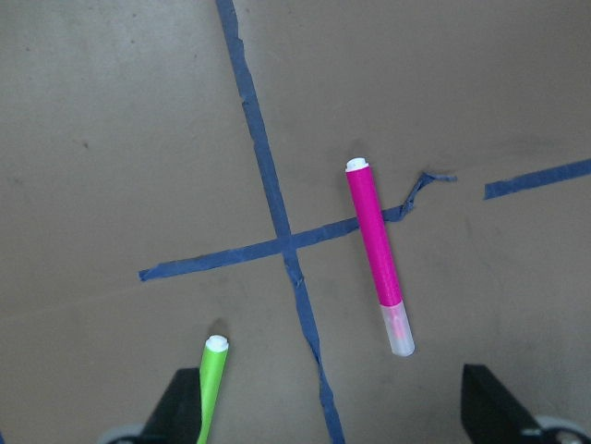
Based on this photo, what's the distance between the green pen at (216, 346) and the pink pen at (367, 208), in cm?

13.5 centimeters

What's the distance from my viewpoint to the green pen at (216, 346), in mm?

285 millimeters

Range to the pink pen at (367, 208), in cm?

27.4 centimeters

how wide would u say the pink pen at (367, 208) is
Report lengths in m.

0.015 meters

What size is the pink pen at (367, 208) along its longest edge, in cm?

13.8 centimeters

